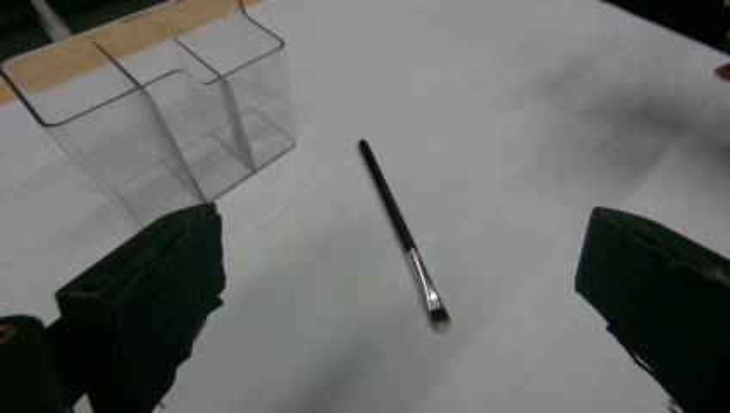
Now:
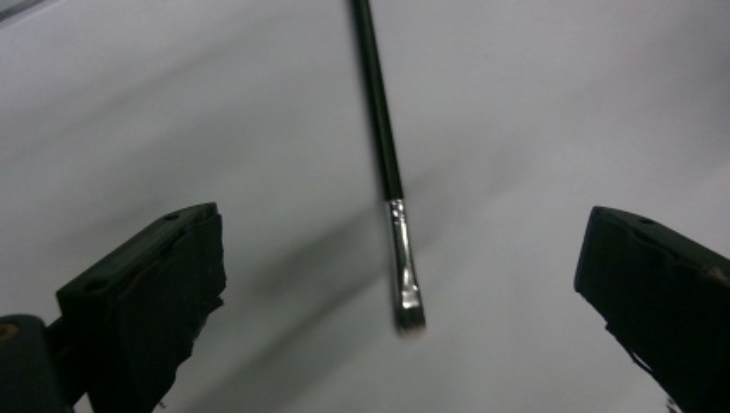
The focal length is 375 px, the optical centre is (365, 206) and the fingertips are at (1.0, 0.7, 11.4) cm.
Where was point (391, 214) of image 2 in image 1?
[412, 260]
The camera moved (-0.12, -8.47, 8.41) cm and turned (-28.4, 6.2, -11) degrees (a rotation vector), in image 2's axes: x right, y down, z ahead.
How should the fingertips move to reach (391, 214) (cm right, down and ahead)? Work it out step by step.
Same point in image 1: (412, 260)
Lens distortion: small
Without the rotation = (412, 260) rotated by (28.4, -6.2, 11) degrees = (379, 74)
Disparity in y = 74 − 214 = -140 px
Pixels from centre = 74 − 206 = -132 px
Depth = (focal length × move down − pixels from centre × move ahead) ÷ disparity = (375 × (-8.47) − (-132) × 8.41) ÷ (-140) = (-3176.25 − (-1110.12)) ÷ (-140) = -2066.13 ÷ (-140) = 14.8 cm
Right of the camera = (x − centre x) × depth ÷ focal length = (391 − 365) × 14.8 ÷ 375 = 1.0 cm
Down from the camera = (y − centre y) × depth ÷ focal length = (214 − 206) × 14.8 ÷ 375 = 0.3 cm
From the fingertips = (right, down, depth) − fingertips = (1.0, 0.3, 14.8) − (1.0, 0.7, 11.4) = (0.0, -0.4, 3.4) cm
Between the fingers? no
